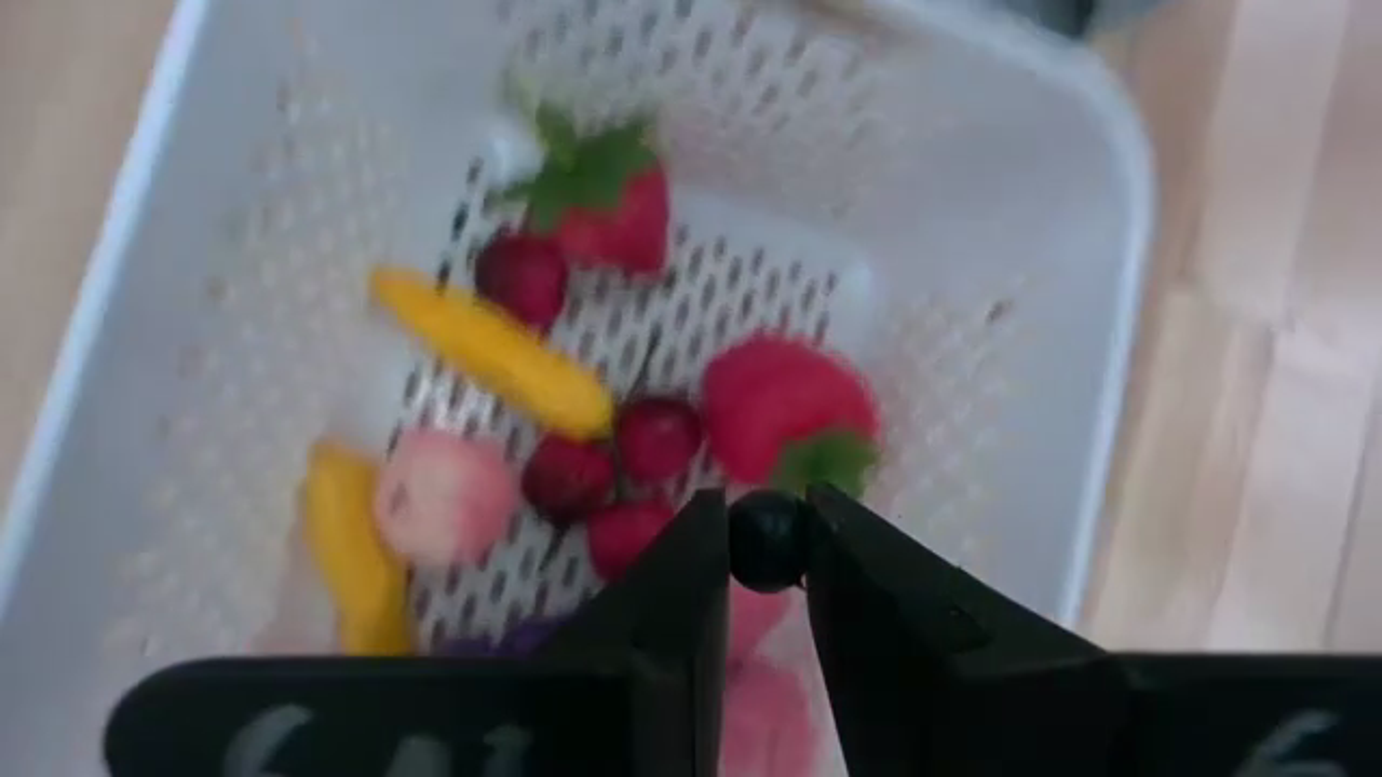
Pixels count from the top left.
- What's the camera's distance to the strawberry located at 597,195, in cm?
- The depth is 16.4 centimeters.
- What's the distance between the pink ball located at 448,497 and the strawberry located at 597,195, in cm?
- The distance is about 7.7 centimeters.
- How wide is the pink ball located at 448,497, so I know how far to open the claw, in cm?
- 3.1 centimeters
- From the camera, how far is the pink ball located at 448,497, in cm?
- I'd estimate 15.6 centimeters.
